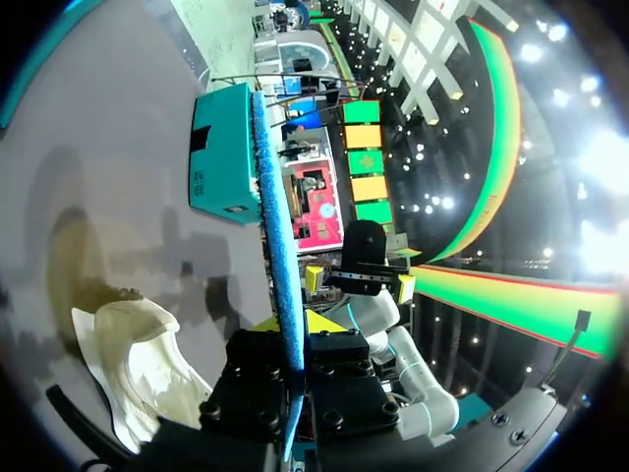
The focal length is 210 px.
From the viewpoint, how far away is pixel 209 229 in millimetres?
467

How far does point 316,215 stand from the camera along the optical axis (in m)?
6.10

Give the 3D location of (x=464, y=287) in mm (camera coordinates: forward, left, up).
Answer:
(3486, -3411, -1135)

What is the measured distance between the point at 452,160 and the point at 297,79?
4261 millimetres

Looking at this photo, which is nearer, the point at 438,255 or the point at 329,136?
the point at 438,255

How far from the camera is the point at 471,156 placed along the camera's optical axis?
330.8cm

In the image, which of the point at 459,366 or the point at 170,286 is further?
the point at 459,366

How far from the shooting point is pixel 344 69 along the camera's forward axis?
468.6 centimetres

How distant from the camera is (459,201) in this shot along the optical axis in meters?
3.94

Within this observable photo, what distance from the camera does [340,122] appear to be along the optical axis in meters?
6.25

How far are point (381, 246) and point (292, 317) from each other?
0.26 meters

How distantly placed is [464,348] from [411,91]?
6.77 meters

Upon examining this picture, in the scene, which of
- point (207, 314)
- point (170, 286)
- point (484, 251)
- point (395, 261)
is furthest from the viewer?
point (484, 251)

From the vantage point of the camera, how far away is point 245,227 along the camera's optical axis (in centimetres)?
75.7

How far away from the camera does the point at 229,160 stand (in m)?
0.38

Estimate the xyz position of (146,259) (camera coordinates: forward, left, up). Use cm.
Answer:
(23.6, 23.5, -3.4)

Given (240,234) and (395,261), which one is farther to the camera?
(395,261)

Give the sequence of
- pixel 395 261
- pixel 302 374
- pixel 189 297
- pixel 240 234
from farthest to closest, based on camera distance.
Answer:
pixel 395 261, pixel 240 234, pixel 189 297, pixel 302 374

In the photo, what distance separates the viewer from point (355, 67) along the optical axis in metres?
5.33

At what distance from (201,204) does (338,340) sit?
1.344ft

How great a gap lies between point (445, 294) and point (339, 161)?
196.48 inches

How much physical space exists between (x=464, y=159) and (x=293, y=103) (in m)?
4.79

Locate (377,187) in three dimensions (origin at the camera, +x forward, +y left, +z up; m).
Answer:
(6.513, -2.324, 1.598)
